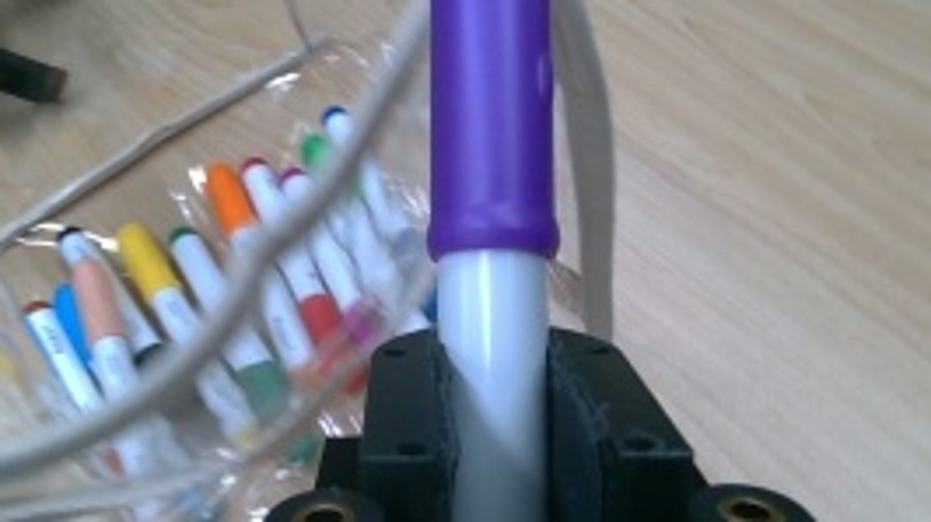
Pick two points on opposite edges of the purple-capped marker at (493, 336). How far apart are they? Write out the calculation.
Physical size ≈ 1.4 cm
Edge pixels: (439, 336), (547, 336)
Size in the image = 547 - 439 = 108 px
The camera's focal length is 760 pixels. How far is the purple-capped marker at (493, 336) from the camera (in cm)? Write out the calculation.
Distance from the camera = focal length * physical size / size in the image = 760 * 1.4 / 108 = 9.9 cm
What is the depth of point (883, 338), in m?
0.307
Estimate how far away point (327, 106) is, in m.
0.398
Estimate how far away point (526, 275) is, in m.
0.101
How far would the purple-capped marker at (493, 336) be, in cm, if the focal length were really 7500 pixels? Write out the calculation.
Distance from the camera = focal length * physical size / size in the image = 7500 * 1.4 / 108 = 97.2 cm
